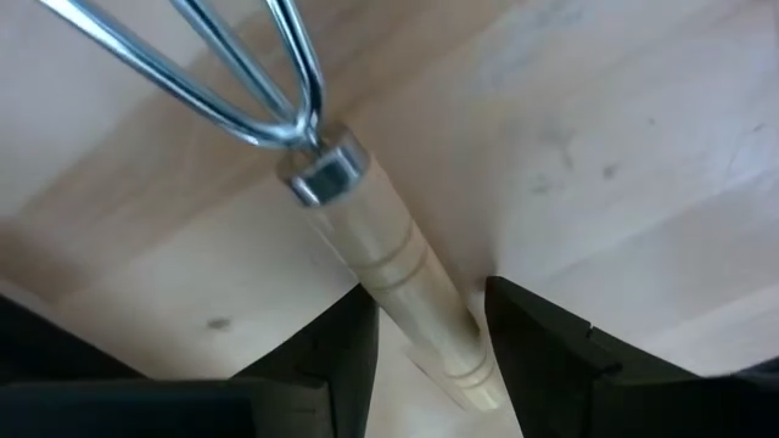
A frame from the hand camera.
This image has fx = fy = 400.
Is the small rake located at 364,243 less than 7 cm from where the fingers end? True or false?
True
